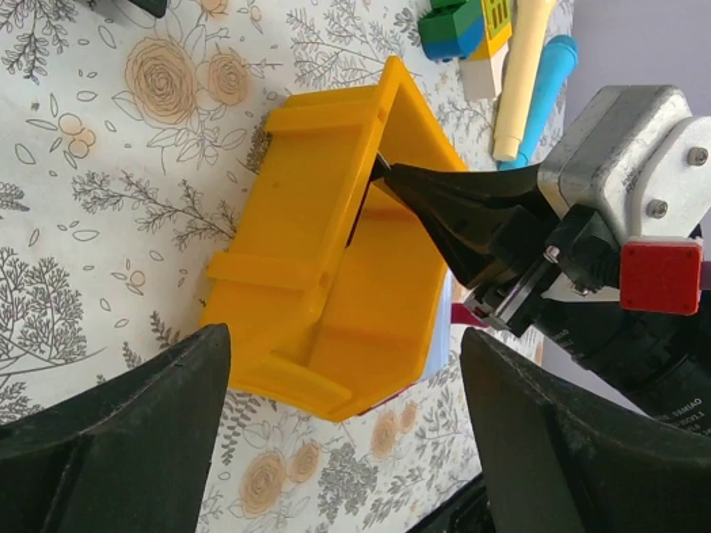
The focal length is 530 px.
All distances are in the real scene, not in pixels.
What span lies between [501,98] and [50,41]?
19.35 inches

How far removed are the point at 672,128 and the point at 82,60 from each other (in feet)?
0.712

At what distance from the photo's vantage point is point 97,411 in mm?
84

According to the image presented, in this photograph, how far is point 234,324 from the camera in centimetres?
25.9

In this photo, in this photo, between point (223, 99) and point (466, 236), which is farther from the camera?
point (223, 99)

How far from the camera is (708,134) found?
15.2cm

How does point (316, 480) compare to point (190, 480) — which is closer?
point (190, 480)

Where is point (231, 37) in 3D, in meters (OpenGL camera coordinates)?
(-0.065, 0.121, -0.279)

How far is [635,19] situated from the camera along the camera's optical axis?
33.37 inches

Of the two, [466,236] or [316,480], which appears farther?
[316,480]

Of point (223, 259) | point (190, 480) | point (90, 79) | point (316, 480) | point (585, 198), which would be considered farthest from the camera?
point (316, 480)

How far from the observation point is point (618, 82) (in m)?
0.853

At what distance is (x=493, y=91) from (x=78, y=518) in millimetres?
517

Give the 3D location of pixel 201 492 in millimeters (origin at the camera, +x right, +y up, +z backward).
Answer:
(-36, -53, -122)

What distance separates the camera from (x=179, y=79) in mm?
255

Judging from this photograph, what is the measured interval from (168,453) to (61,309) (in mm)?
147

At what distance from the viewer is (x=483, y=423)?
0.124 meters

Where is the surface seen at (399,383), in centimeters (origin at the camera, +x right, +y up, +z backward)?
(2.6, -7.0, -31.8)

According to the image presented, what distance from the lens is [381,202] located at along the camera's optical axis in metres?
0.369

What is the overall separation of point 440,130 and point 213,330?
0.723 ft

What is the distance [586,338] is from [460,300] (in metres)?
0.334

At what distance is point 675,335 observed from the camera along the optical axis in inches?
8.46

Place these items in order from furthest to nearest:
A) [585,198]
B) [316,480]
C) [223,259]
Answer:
[316,480]
[223,259]
[585,198]
